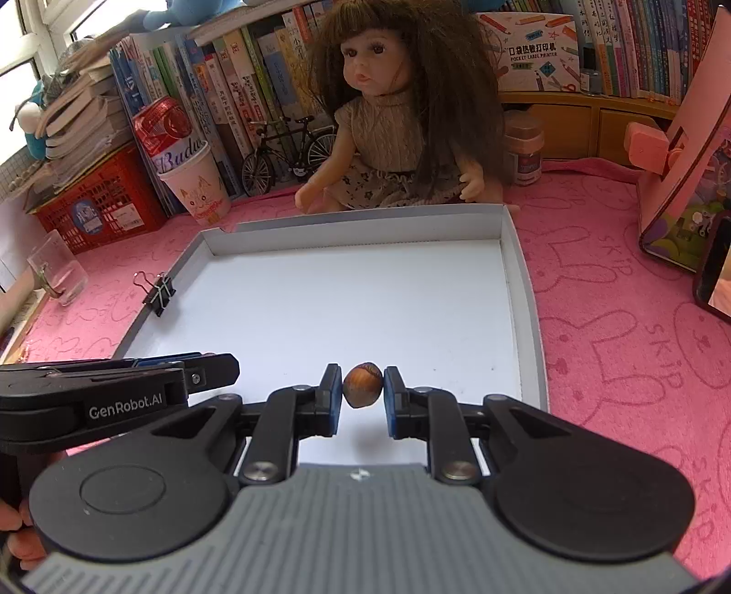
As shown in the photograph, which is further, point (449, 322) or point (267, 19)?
point (267, 19)

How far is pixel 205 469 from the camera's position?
0.173ft

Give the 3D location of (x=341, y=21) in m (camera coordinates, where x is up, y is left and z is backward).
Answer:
(0.228, 0.018, -0.220)

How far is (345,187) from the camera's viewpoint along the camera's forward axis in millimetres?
345

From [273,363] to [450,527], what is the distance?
0.672 ft

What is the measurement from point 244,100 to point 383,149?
0.229 meters

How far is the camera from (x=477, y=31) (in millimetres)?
229

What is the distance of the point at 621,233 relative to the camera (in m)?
0.246

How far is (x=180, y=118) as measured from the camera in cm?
33.1

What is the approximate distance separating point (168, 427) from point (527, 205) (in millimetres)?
336

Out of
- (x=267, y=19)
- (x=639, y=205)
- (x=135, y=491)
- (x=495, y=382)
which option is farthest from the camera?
(x=267, y=19)

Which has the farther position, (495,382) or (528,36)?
(528,36)

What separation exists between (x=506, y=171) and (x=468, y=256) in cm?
13.2

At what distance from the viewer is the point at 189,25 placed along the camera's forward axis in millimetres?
325

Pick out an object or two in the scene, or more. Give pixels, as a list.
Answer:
- glass [57,269]

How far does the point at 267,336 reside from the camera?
251 mm

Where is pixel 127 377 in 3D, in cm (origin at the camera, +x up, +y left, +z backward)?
(-3.0, 8.3, -9.7)

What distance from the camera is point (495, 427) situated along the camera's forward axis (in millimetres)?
77
